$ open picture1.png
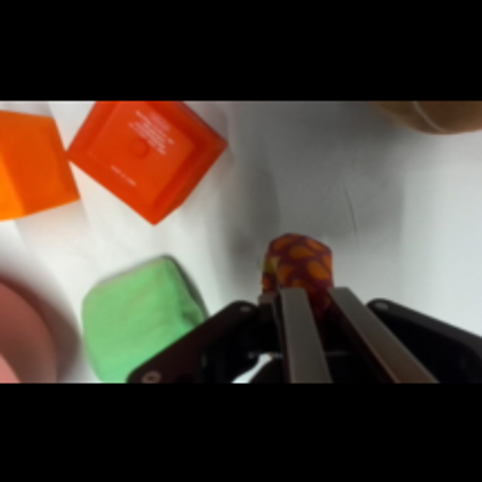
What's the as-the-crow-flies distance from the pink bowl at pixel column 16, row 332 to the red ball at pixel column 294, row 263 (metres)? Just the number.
0.187

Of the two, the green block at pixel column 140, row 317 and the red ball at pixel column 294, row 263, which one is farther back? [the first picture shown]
green block

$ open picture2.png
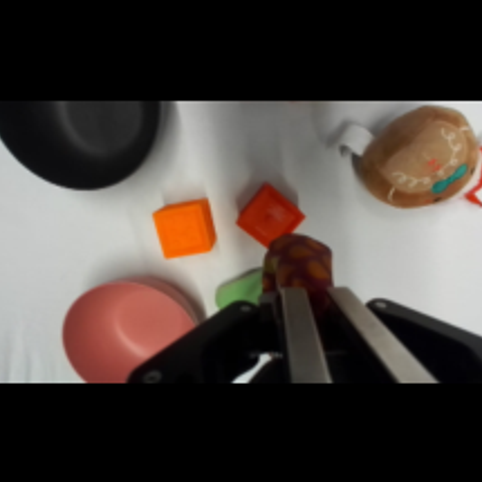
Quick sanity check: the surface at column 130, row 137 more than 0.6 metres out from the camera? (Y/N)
N

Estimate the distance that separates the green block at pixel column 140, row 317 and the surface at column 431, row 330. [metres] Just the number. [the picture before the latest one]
0.159

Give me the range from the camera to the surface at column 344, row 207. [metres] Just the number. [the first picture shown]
0.180

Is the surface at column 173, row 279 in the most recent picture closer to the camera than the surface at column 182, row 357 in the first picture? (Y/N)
N

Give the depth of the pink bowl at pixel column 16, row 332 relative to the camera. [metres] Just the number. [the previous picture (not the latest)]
0.178

